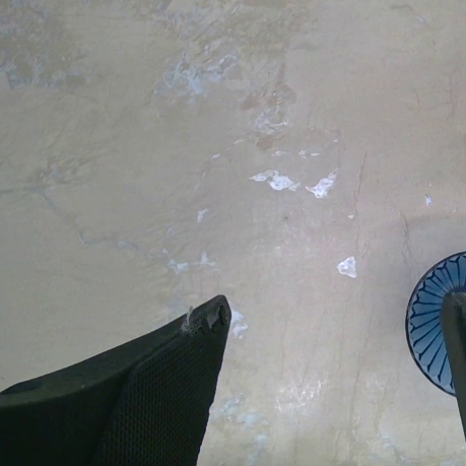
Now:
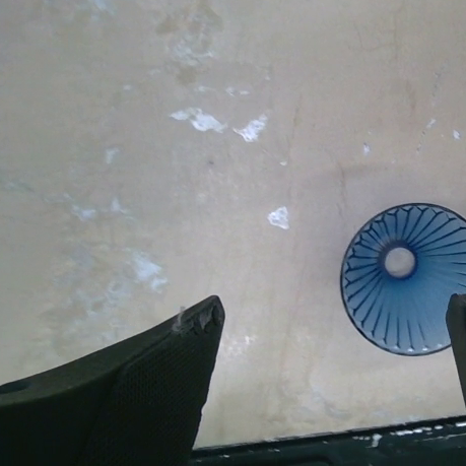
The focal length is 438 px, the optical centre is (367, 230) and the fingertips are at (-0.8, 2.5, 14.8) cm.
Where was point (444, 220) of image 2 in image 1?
out of view
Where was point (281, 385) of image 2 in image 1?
[352, 430]
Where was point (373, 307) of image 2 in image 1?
[439, 352]
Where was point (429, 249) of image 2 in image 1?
out of view
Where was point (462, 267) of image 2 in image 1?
out of view
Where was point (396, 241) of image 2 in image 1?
[460, 287]
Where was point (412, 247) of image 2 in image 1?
out of view
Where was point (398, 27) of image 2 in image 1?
[453, 87]
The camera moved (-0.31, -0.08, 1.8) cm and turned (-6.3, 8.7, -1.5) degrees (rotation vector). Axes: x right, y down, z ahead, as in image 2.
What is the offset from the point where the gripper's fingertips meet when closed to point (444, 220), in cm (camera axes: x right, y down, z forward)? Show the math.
In image 1: out of view, so can't triangulate
Depth ≈ 27.8 cm
Right of the camera = (x - centre x) × depth / focal length = (444 - 367) × 27.8 / 438 = 4.9 cm
Down from the camera = (y - centre y) × depth / focal length = (220 - 230) × 27.8 / 438 = -0.6 cm
Offset = (right, down, depth) - fingertips = (4.9, -0.6, 27.8) - (-0.8, 2.5, 14.8) = (5.7, -3.1, 13.0) cm
Would closing now pinch that exact spot? no
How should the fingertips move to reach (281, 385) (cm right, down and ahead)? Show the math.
In image 1: (352, 430)
Lens distortion: small
With the camera's turn undone = (352, 430) rotated by (6.3, -8.7, 1.5) degrees = (282, 376)
Shift in y = 376 - 385 = -9 px, too small to triangulate
Depth ≈ 35.0 cm
Right of the camera = (x - centre x) × depth / focal length = (281 - 367) × 35.0 / 438 = -6.9 cm
Down from the camera = (y - centre y) × depth / focal length = (385 - 230) × 35.0 / 438 = 12.4 cm
Offset = (right, down, depth) - fingertips = (-6.9, 12.4, 35.0) - (-0.8, 2.5, 14.8) = (-6.1, 9.9, 20.2) cm
Would closing now pinch that exact spot? no
